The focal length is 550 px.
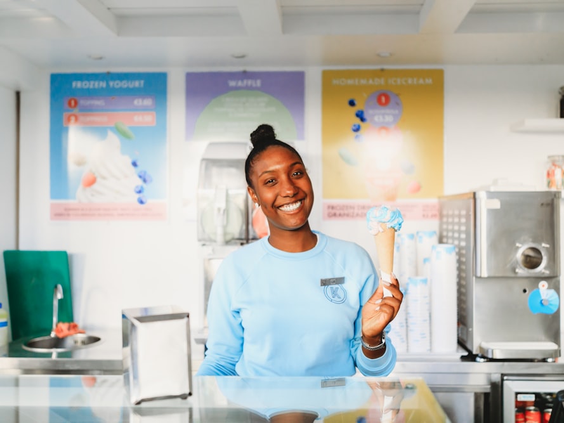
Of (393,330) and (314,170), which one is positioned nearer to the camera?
(393,330)

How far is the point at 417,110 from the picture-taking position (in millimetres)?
3116

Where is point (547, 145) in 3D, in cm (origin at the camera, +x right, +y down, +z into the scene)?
(150, -37, 308)

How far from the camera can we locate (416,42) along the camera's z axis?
106 inches

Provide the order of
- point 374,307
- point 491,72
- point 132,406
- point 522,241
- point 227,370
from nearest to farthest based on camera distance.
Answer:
1. point 132,406
2. point 374,307
3. point 227,370
4. point 522,241
5. point 491,72

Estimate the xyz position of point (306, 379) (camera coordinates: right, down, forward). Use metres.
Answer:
(0.06, 0.41, 1.33)

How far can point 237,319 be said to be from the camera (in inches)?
64.3

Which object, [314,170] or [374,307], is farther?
[314,170]

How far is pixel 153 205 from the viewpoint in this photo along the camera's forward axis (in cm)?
317

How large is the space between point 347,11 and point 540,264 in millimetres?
1446

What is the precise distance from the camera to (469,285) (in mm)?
2522

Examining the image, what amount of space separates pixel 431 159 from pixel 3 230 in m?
2.44

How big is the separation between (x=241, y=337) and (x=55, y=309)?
1702 mm

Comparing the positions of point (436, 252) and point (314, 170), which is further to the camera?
point (314, 170)

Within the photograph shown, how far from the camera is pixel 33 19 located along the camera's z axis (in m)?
2.63

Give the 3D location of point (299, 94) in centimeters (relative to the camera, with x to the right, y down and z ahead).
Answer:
(10, -67, 313)

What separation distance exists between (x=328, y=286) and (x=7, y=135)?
2.39 m

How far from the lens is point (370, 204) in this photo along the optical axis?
10.2 feet

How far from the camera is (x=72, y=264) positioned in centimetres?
320

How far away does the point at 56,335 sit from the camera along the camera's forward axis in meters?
2.96

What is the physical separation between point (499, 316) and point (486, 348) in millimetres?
164

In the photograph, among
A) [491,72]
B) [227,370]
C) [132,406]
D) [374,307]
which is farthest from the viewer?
[491,72]

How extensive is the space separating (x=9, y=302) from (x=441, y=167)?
2.56 m
